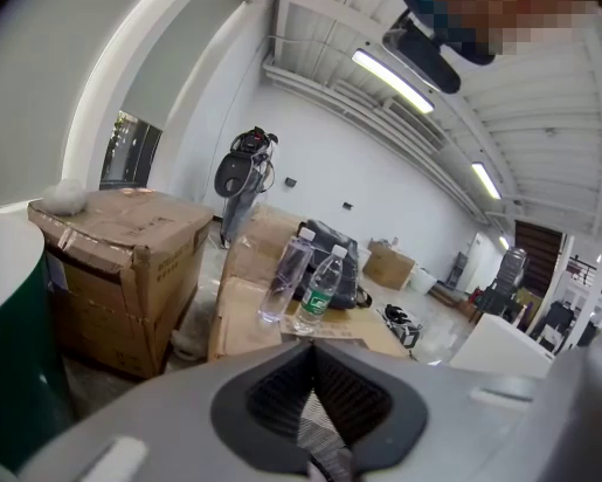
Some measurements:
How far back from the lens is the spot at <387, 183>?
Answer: Roughly 297 cm
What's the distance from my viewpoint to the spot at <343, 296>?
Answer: Roughly 54 cm
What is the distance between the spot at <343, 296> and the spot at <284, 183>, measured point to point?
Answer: Roughly 251 cm
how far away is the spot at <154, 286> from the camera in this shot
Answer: Roughly 35 cm
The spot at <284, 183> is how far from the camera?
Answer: Roughly 276 cm
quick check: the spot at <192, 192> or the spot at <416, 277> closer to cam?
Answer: The spot at <192, 192>
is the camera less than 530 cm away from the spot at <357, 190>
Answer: Yep
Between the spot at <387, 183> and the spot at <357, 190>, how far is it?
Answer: Roughly 64 cm
